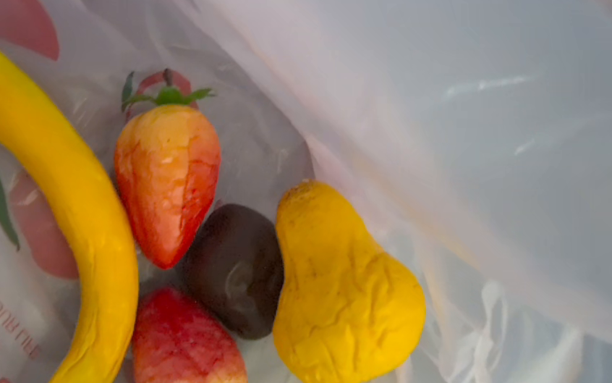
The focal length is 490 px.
**Question:** What is the depth value of the point at (97,80)?
Options: 24cm | 40cm
**Answer:** 24cm

**Question:** What depth does the camera see the point at (223,216) at?
Options: 11cm | 24cm
**Answer:** 24cm

**Question:** Measure the straight-line distance from the point at (4,189) to the point at (303,357).
Options: 8cm | 4cm | 2cm | 16cm
**Answer:** 16cm

**Question:** Camera-to-point at (155,237) range?
Options: 22cm | 40cm
**Answer:** 22cm

**Question:** What's the depth of the point at (208,296) in this frame?
Options: 36cm | 56cm | 23cm | 14cm
**Answer:** 23cm

**Question:** Roughly how far is the point at (196,376) from the point at (155,237) in the actual scene?
Options: 6cm | 49cm | 12cm | 24cm
**Answer:** 6cm

